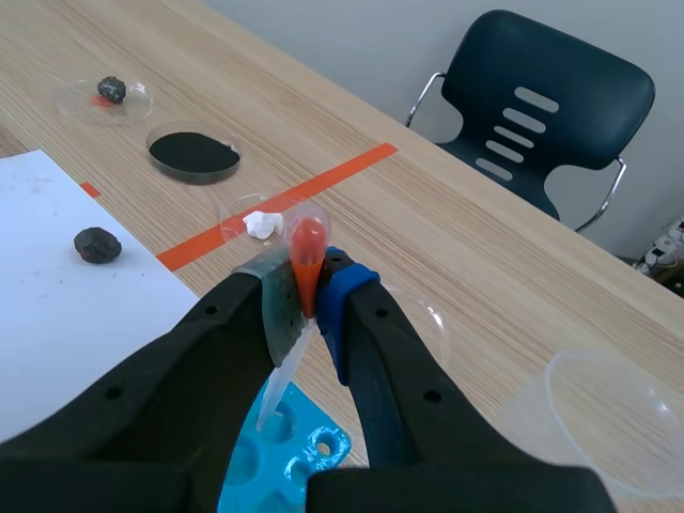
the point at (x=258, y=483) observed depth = 0.164 m
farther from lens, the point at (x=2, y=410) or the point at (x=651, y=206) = the point at (x=651, y=206)
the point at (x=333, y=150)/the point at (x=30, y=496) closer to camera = the point at (x=30, y=496)
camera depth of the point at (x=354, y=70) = 1.177 m
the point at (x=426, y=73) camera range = 1.179 m
